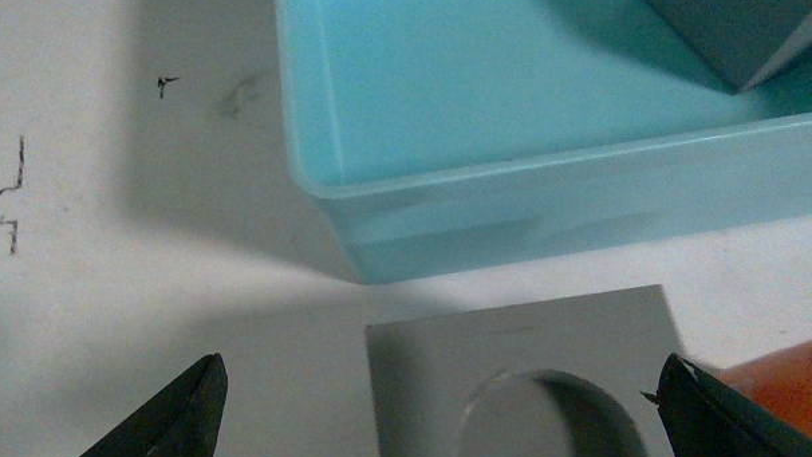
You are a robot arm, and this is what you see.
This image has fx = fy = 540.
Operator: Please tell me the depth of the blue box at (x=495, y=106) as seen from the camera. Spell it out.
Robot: Twenty-nine centimetres
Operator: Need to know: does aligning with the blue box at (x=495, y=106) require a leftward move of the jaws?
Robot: No
